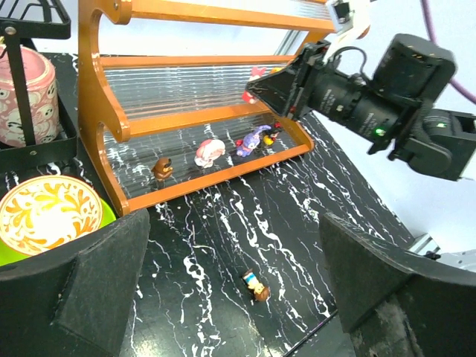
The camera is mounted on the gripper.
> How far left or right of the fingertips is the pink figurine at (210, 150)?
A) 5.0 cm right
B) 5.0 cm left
B
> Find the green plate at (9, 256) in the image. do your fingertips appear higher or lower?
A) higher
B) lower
A
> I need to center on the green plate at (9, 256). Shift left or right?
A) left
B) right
A
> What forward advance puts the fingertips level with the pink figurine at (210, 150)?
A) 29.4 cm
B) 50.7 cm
A
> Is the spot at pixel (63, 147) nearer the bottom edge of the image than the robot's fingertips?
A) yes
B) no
B
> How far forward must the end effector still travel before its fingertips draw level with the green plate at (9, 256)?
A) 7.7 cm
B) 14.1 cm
A
